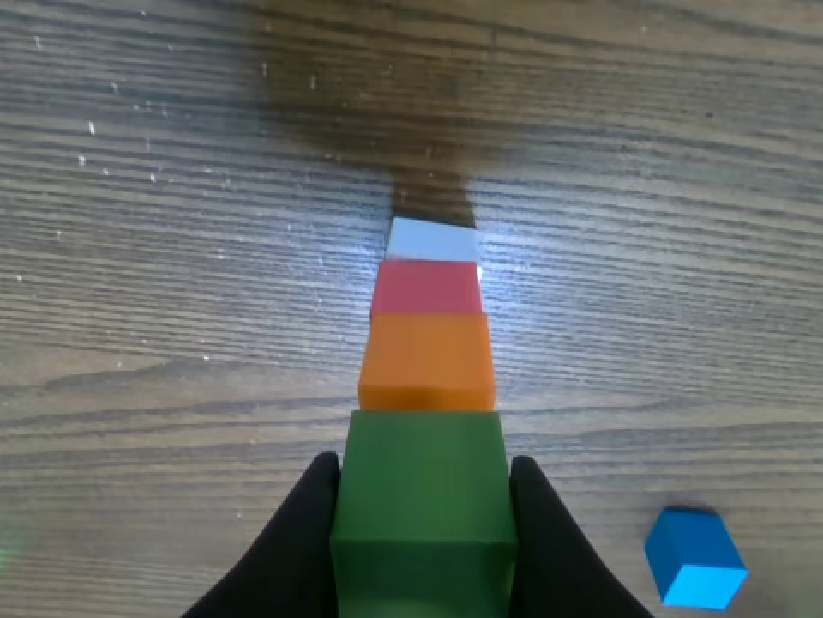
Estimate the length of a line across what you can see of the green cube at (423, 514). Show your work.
True span: about 2.4 cm
Edge pixels: (336, 514), (511, 514)
Apparent span = 511 - 336 = 175 px
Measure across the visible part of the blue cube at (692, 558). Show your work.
True span: about 3.6 cm
Edge pixels: (646, 555), (743, 563)
Apparent span = sqrt((743 - 646)^2 + (563 - 555)^2) = 97 px
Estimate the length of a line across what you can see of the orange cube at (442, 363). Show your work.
True span: about 2.5 cm
Edge pixels: (364, 363), (491, 363)
Apparent span = 491 - 364 = 127 px
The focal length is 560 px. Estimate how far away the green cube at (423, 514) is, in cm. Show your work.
Distance = focal length * true span / apparent span = 560 * 2.4 / 175 = 7.7 cm
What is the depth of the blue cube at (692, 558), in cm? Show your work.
Distance = focal length * true span / apparent span = 560 * 3.6 / 97 = 20.8 cm
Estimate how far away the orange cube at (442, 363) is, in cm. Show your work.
Distance = focal length * true span / apparent span = 560 * 2.5 / 127 = 11.0 cm
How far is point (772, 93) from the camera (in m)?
0.148
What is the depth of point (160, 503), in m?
0.238
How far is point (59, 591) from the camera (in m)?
0.274
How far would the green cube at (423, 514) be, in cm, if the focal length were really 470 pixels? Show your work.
Distance = focal length * true span / apparent span = 470 * 2.4 / 175 = 6.4 cm
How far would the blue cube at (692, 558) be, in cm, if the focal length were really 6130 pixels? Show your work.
Distance = focal length * true span / apparent span = 6130 * 3.6 / 97 = 227.5 cm
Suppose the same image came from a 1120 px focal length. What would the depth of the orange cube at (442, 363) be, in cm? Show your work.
Distance = focal length * true span / apparent span = 1120 * 2.5 / 127 = 22.0 cm
